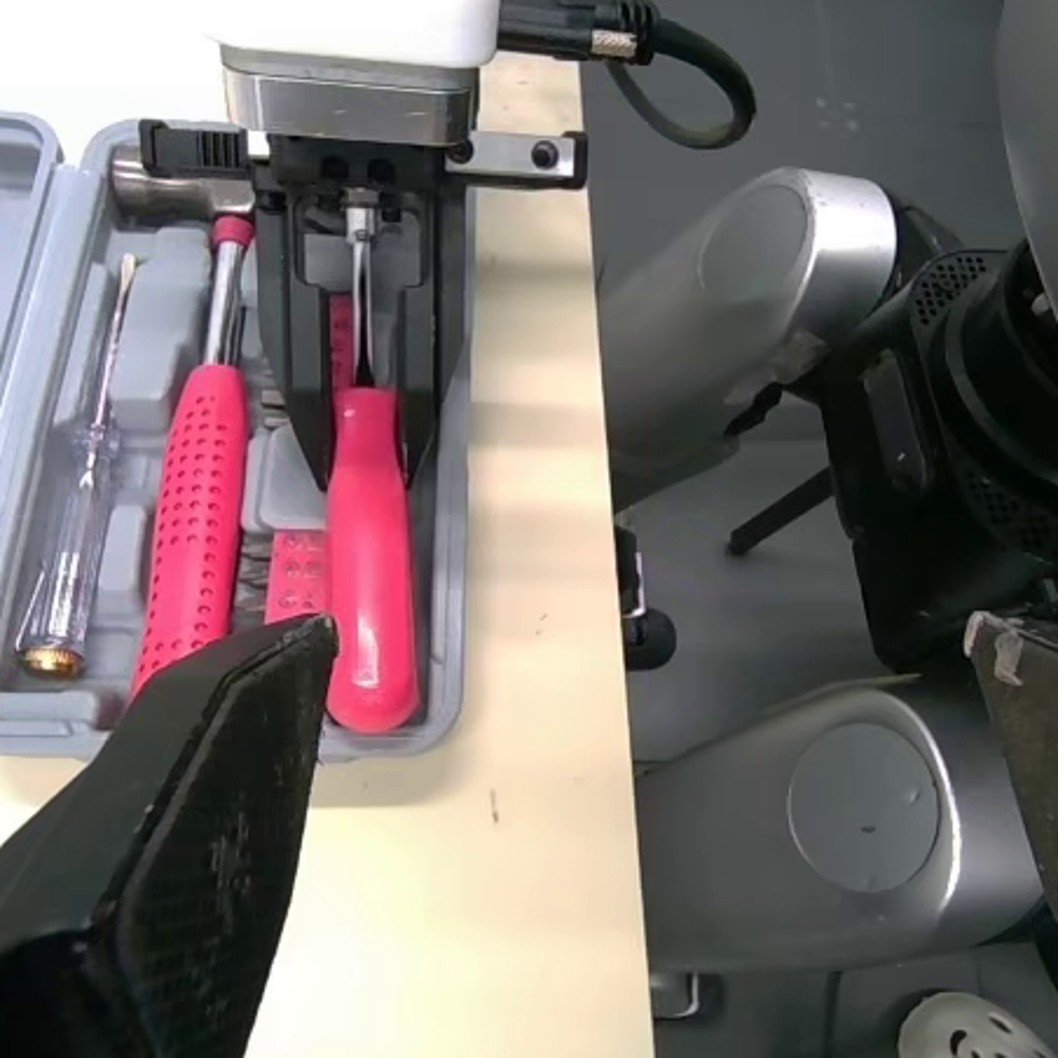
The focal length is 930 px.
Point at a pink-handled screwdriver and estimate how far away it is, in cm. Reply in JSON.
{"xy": [195, 534], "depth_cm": 22.8}
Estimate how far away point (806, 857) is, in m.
0.31
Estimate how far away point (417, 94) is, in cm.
16.2
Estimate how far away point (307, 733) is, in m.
0.09
